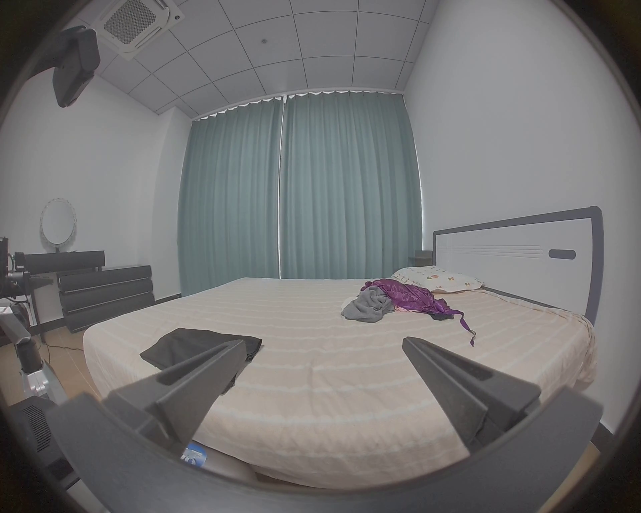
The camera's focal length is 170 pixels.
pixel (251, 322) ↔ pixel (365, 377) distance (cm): 49
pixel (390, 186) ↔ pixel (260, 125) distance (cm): 190
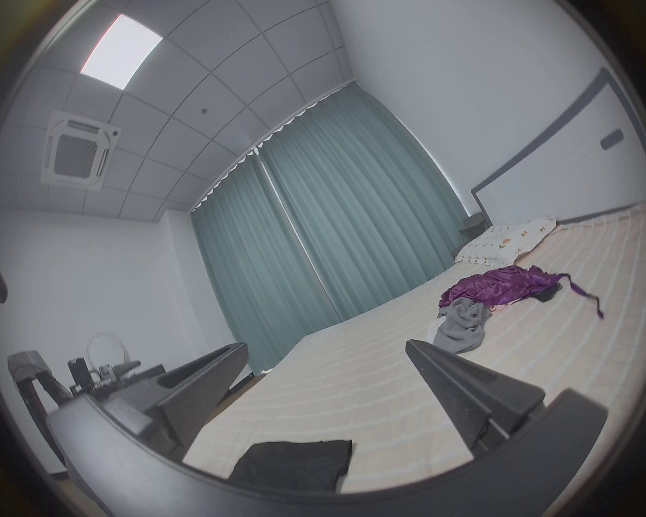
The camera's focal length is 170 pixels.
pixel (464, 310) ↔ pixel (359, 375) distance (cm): 43
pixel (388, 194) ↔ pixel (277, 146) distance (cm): 157
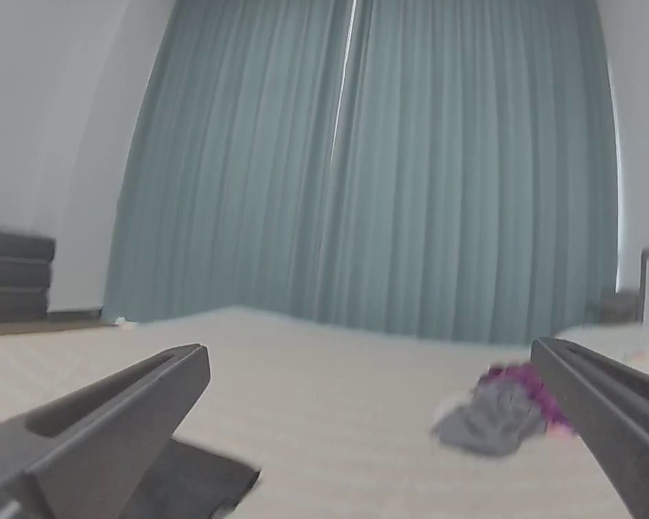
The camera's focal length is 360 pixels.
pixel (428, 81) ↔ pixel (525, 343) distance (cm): 160
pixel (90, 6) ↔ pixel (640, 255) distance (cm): 401
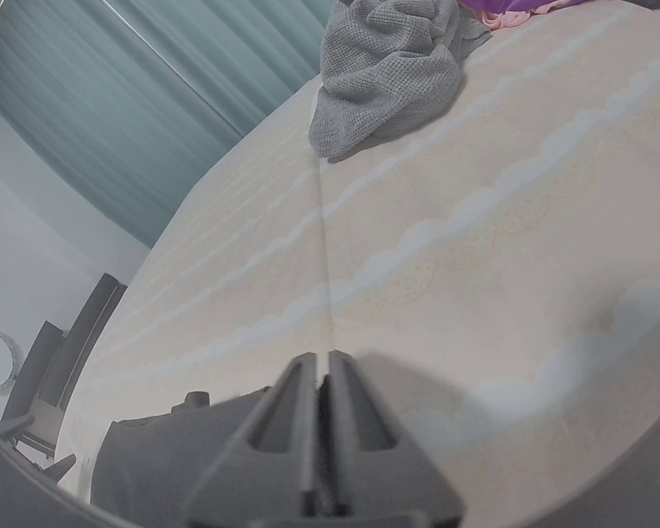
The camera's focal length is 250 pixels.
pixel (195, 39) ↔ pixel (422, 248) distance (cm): 163
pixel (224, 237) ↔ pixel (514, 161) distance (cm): 32
